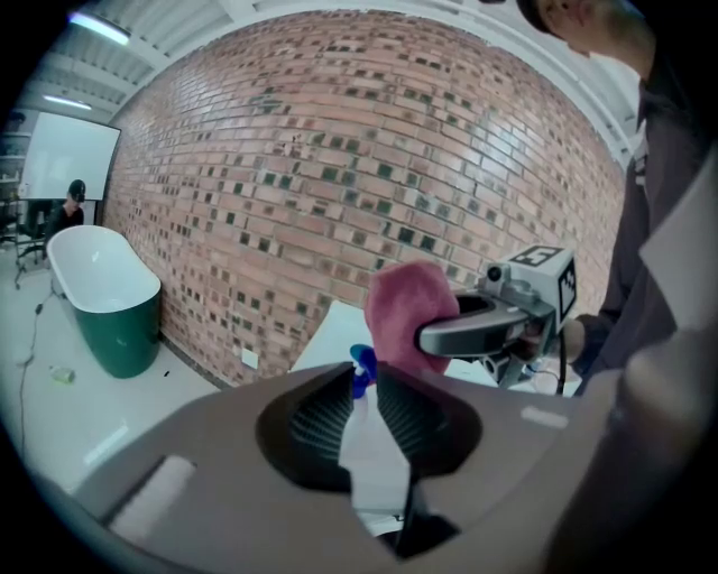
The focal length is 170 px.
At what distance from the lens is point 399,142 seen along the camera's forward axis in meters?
0.470

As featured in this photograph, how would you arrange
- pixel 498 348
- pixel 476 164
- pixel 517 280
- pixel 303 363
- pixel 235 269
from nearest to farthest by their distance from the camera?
1. pixel 498 348
2. pixel 517 280
3. pixel 303 363
4. pixel 476 164
5. pixel 235 269

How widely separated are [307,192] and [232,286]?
0.498 m

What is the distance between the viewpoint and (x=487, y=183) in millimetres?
472

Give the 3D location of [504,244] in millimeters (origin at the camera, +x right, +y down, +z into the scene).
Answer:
(536, -144, 511)

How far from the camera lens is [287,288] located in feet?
1.970

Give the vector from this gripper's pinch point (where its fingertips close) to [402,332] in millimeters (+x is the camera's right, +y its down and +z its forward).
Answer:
(25, -15, 17)

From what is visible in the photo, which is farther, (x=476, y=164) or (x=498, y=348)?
(x=476, y=164)

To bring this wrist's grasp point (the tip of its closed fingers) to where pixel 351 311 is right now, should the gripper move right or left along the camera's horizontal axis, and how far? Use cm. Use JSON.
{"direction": "left", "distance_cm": 3.8}

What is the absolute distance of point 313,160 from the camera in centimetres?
50.1

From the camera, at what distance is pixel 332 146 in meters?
0.487

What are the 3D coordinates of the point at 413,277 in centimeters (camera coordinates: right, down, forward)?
(4.0, -0.5, 12.3)

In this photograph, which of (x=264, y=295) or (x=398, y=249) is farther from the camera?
(x=264, y=295)

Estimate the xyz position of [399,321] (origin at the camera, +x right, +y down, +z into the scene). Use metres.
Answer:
(0.030, 0.029, 0.126)

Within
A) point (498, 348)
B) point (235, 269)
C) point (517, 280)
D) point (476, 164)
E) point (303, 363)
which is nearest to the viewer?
point (498, 348)

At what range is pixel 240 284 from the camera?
615mm

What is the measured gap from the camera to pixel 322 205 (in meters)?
0.533

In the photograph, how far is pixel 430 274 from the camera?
0.125 metres

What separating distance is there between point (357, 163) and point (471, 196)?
1.345 feet

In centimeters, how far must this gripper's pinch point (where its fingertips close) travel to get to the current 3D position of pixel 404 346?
3.3

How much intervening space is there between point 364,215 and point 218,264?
2.129 feet

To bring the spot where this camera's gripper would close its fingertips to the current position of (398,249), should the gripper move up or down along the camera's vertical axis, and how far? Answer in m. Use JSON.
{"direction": "up", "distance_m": 0.167}

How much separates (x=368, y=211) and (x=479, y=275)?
1.497ft

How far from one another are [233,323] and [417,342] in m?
0.832

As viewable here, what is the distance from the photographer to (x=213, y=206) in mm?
559

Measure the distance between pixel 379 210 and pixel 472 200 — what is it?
0.334 m

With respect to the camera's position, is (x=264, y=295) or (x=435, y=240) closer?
(x=435, y=240)
